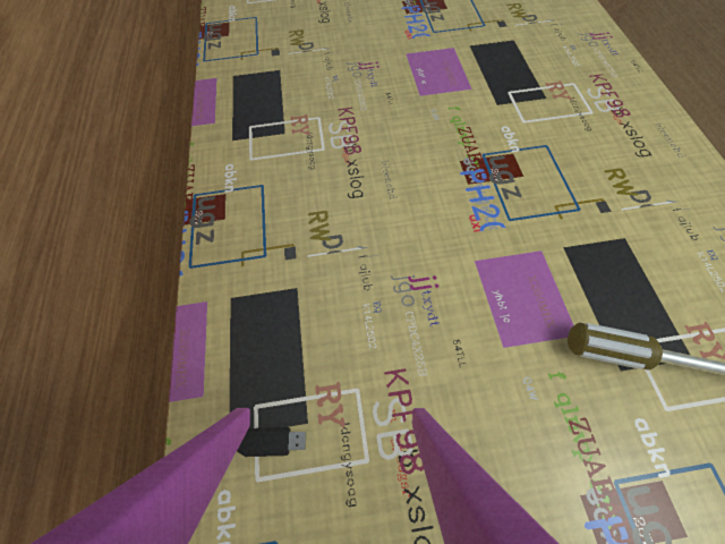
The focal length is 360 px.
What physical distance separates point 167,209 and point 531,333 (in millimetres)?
578

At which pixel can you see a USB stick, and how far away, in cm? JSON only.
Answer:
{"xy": [271, 442], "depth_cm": 25.5}

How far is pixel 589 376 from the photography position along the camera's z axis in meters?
0.28

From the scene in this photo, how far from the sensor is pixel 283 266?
1.074 feet

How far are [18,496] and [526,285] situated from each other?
0.45 m

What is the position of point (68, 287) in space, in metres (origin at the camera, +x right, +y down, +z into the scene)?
(-0.298, 0.016, 0.365)

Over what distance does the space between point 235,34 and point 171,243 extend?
1.078 ft

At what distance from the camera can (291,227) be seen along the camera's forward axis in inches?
13.63

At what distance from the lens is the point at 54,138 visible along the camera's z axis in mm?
376

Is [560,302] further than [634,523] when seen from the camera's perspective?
Yes

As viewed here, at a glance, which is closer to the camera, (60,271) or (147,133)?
(60,271)

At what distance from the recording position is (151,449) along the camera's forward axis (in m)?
0.46

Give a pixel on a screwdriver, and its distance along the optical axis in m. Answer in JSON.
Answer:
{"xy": [631, 349], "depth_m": 0.259}

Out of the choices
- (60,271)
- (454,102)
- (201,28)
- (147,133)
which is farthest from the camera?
(147,133)

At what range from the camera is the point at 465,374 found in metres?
0.28

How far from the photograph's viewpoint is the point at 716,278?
12.19 inches

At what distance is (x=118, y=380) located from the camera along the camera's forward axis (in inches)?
16.44

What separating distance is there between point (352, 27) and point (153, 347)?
51.6 cm

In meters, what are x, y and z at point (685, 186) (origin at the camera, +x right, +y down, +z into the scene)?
(0.318, -0.084, 0.353)
